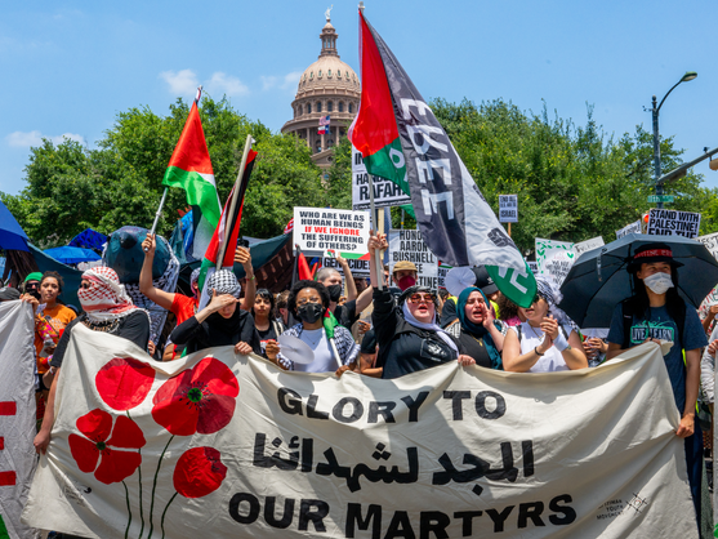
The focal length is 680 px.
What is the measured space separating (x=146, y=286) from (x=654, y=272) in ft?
11.2

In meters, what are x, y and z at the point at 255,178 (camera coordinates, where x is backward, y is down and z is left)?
(-32.28, -4.32, 4.90)

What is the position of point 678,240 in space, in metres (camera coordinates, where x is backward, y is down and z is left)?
(-4.36, -0.18, -1.99)

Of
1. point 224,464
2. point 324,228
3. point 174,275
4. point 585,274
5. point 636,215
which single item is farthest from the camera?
point 636,215

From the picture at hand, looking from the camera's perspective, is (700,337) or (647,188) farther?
(647,188)

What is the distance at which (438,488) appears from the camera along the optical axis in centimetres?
386

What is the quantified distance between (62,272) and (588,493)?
273 inches

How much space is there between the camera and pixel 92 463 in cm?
398

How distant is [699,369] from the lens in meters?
4.14

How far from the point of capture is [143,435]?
400 cm

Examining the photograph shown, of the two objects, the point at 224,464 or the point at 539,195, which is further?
the point at 539,195

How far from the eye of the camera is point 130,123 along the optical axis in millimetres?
33555

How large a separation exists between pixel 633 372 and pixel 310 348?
6.49 ft

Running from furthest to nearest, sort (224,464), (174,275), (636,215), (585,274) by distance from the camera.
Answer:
(636,215)
(174,275)
(585,274)
(224,464)

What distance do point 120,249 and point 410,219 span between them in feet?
70.1

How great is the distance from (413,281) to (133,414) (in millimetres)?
3362

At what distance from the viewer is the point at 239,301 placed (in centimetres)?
455

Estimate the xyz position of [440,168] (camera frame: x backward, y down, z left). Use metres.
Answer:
(-4.13, -0.61, -0.49)

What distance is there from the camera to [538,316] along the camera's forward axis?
14.8 feet

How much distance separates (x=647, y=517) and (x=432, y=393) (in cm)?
138

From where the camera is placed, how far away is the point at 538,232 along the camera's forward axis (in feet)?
79.8

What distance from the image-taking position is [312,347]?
4.55 meters
